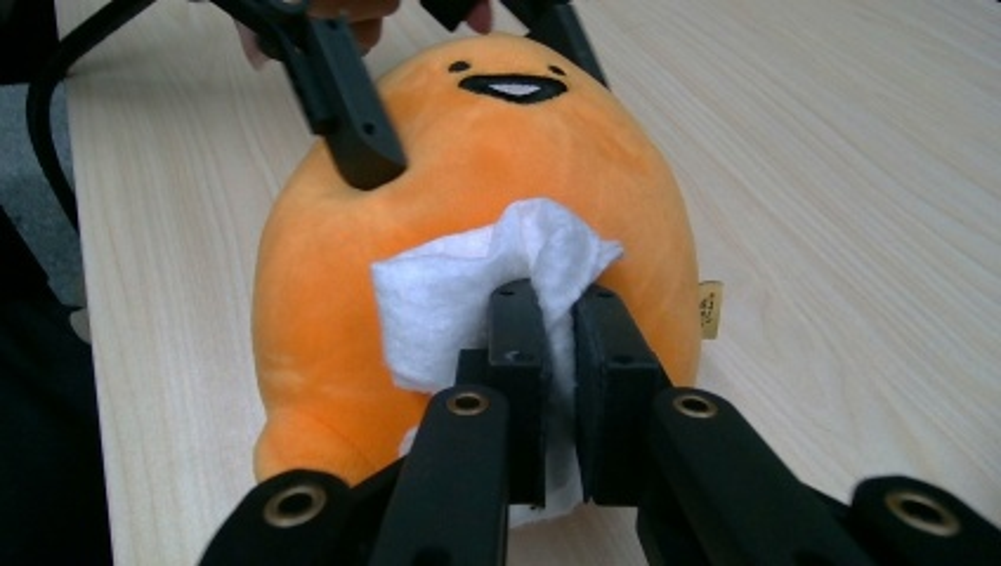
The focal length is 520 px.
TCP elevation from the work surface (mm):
82
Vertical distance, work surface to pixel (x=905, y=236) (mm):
0
